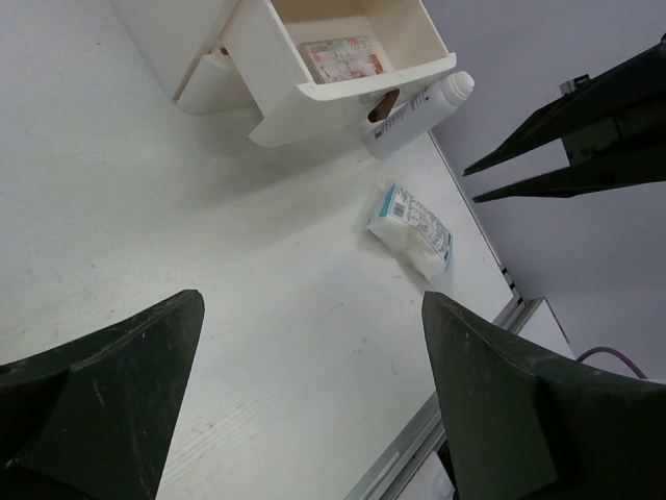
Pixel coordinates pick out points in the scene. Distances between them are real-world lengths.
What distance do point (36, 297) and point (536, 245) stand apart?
69.4 centimetres

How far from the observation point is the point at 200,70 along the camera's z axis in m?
0.359

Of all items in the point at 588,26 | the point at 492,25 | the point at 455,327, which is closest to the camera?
the point at 455,327

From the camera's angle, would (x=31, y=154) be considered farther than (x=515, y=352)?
Yes

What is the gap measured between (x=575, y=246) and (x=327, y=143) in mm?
441

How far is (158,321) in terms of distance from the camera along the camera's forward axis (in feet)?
0.373

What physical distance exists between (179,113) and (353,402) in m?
0.342

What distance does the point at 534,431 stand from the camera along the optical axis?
6.8cm

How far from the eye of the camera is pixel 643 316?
0.628 m

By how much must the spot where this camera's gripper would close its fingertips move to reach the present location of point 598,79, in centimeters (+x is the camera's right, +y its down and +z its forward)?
(15.7, -11.3, 7.4)

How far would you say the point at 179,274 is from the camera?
355 millimetres

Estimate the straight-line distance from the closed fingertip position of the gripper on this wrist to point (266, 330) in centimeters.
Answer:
25.1

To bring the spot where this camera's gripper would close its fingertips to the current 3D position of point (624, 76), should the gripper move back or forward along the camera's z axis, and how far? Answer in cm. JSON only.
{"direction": "forward", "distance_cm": 6.2}

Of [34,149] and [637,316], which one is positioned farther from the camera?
[637,316]

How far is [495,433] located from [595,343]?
752 mm

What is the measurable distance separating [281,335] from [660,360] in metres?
0.624

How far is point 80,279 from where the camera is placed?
0.308 metres

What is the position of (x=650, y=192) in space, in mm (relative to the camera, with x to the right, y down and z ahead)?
(454, -86, 563)

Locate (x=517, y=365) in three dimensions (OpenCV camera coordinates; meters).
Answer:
(0.038, 0.022, 0.080)

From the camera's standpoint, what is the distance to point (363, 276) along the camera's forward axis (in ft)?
1.592

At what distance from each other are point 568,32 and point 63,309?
2.238 feet

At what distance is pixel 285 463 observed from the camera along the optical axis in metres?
0.361

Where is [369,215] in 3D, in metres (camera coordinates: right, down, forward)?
(0.057, -0.050, 0.524)

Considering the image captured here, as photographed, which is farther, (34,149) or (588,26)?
(588,26)

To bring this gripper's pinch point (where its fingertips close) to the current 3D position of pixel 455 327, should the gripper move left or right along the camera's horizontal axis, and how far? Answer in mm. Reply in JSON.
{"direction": "right", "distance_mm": 41}

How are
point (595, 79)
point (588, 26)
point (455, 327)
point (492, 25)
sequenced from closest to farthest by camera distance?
point (455, 327)
point (595, 79)
point (588, 26)
point (492, 25)

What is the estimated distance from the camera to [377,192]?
0.546m
